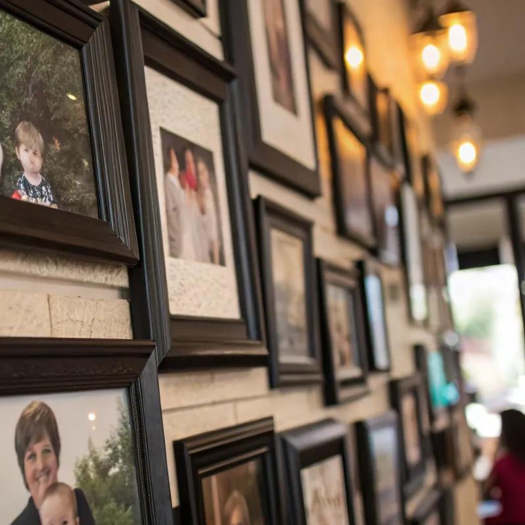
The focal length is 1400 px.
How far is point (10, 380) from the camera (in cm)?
103.4
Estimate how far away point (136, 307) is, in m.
1.271
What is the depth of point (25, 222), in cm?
107.2
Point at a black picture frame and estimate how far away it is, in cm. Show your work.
Pixel: (143, 180)
Edge pixels: (131, 2), (213, 364)
Apparent size = sqrt((213 - 131)**2 + (364 - 2)**2) = 371 px
Actual size ~ 36.0 cm
Depth = focal length * actual size / apparent size = 1400 * 36.0 / 371 = 135.8 cm
